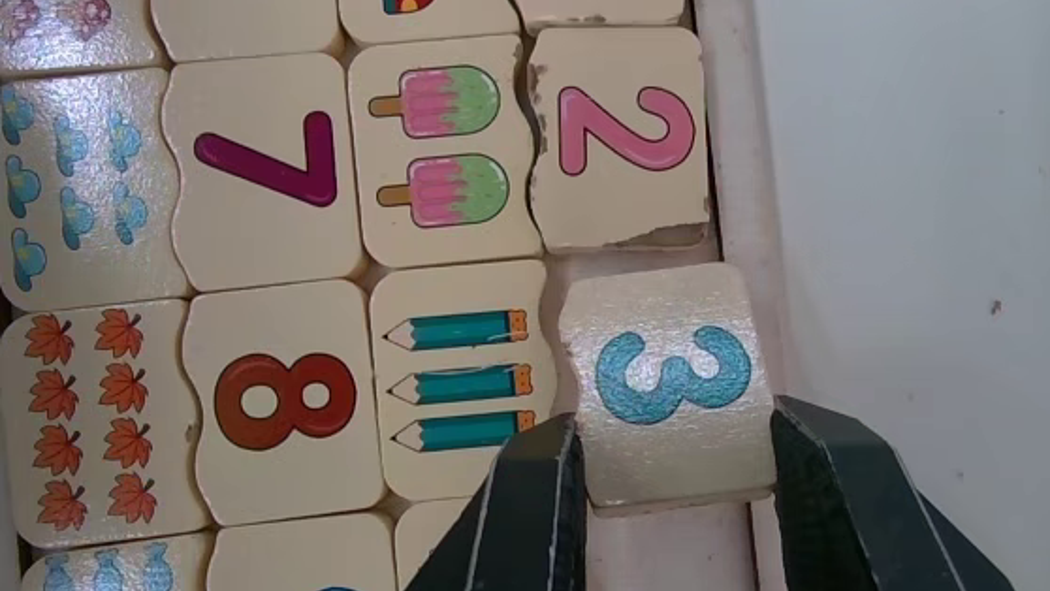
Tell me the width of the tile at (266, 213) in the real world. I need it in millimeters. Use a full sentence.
From the image, the width of the tile at (266, 213) is estimated at 26mm.

